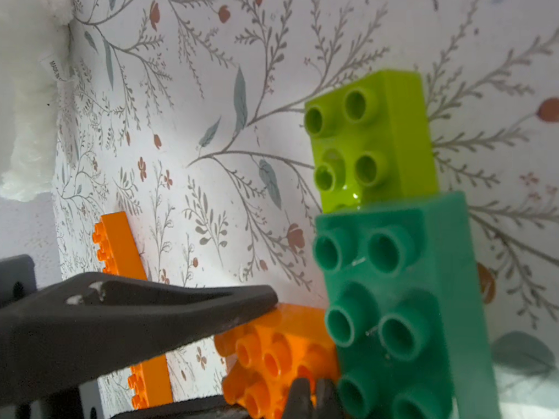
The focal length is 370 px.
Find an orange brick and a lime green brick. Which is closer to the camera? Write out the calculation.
Orange brick: pixel (115, 241), depth: about 30.9 cm
Lime green brick: pixel (368, 121), depth: about 9.1 cm
Depths: 9.1 < 30.9
Closer to the camera: lime green brick
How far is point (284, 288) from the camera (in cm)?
17.4
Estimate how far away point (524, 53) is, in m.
0.090
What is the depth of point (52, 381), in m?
0.092
